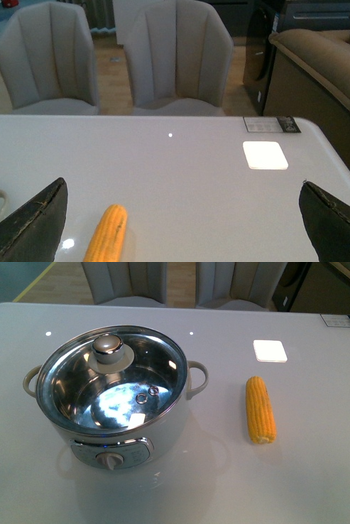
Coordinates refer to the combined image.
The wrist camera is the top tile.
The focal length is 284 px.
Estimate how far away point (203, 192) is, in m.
0.566
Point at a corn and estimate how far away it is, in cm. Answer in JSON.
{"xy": [103, 252], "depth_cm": 38.0}
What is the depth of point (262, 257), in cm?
44.4
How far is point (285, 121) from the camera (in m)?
0.771
